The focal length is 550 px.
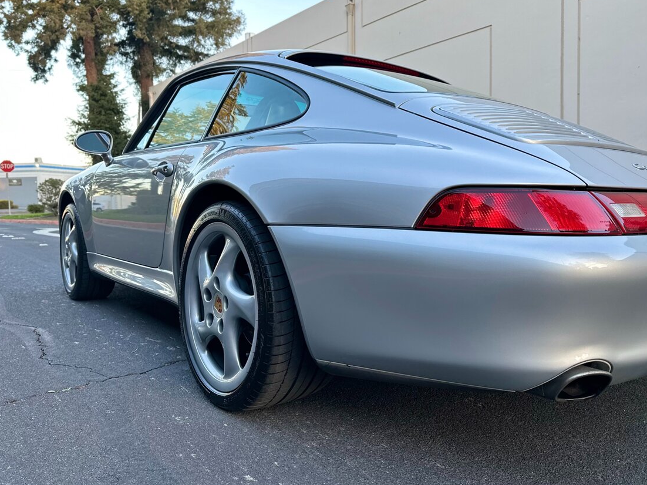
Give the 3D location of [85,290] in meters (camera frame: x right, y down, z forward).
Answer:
(-1.63, 0.33, 3.82)

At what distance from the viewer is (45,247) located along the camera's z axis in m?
8.00

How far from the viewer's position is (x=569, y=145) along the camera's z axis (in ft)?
5.27

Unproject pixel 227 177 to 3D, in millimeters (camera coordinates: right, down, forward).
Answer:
(-354, -242, 2035)

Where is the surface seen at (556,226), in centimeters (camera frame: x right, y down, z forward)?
(57, -4, 134)

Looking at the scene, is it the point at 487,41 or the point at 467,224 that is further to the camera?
the point at 487,41

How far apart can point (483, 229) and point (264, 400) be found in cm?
95

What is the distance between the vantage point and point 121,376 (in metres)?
2.42

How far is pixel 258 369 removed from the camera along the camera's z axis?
181cm

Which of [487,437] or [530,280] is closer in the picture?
[530,280]

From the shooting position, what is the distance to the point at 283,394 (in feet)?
6.16

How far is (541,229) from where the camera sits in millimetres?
1337

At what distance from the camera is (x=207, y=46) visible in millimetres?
25389

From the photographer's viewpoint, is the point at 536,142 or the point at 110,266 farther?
the point at 110,266

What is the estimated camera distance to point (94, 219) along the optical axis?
341 centimetres

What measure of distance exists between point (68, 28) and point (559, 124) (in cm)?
2521

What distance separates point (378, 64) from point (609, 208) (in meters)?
1.51

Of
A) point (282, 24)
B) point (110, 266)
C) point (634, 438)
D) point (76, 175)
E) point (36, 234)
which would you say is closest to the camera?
point (634, 438)

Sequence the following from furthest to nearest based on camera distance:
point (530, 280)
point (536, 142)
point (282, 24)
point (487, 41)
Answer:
1. point (282, 24)
2. point (487, 41)
3. point (536, 142)
4. point (530, 280)

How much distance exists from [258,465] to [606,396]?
55.1 inches

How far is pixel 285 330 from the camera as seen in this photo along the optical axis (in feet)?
5.81

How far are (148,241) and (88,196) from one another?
104 centimetres

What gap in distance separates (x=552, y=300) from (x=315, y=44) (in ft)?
39.6
